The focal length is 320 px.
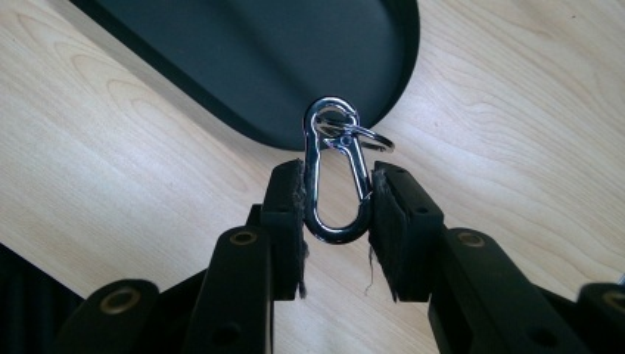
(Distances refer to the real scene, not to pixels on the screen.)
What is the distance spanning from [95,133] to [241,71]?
113mm

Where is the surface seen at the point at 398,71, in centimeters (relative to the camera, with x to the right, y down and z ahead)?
(6.4, -7.7, 23.4)

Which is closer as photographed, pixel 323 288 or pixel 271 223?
pixel 271 223

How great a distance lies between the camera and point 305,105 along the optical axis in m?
0.233

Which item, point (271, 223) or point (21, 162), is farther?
point (21, 162)

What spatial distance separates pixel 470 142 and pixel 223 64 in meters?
0.192

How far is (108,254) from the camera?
9.07 inches

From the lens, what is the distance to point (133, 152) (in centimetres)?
22.9

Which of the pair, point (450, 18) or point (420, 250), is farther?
point (450, 18)

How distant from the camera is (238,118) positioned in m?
0.230

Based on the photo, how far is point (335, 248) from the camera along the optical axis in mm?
239

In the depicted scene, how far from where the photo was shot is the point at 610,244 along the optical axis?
25.0 cm

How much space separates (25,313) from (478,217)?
33.9cm

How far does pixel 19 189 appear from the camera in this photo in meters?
0.227

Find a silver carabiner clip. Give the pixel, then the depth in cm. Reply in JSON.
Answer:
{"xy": [335, 173], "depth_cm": 23.7}

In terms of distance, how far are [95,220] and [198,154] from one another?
0.291 feet

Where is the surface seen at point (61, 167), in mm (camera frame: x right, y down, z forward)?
(-180, -7, 228)

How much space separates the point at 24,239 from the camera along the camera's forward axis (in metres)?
0.228
